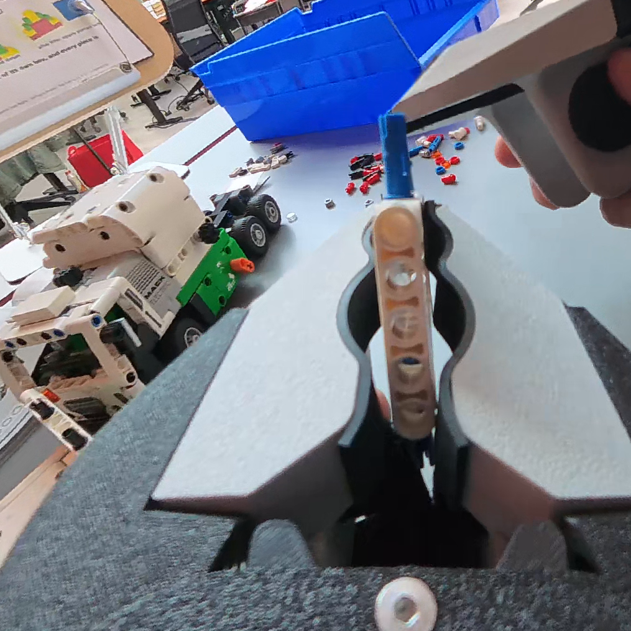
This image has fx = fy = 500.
Compared with point (178, 163), is the blue pin at pixel (395, 153) farther from the camera?
Answer: no
Hey, which is nearer the camera, point (102, 219) or point (616, 140)?
Answer: That would be point (616, 140).
In this picture, how far from the camera is point (411, 459)? [centimetres]
Answer: Its depth is about 10.5 cm.
For this image, determine the depth of point (5, 259). [centimetres]
Answer: Roughly 66.2 cm from the viewpoint.
